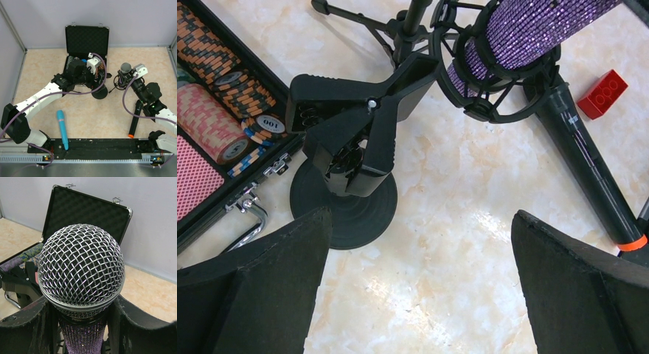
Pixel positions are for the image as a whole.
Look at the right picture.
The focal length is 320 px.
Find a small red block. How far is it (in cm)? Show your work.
Pixel: (602, 92)
Edge pixels: (592, 85), (612, 105)
Size in pixels = √((612 − 592)² + (105 − 85)²) = 28 px
Real size ≈ 3.7 cm
Depth = focal length × real size ÷ size in pixels = 320 × 3.7 ÷ 28 = 42.3 cm
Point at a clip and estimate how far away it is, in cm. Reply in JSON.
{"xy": [359, 126], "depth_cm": 12.7}
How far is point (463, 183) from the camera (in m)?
0.37
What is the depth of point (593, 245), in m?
0.39
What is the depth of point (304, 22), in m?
0.36
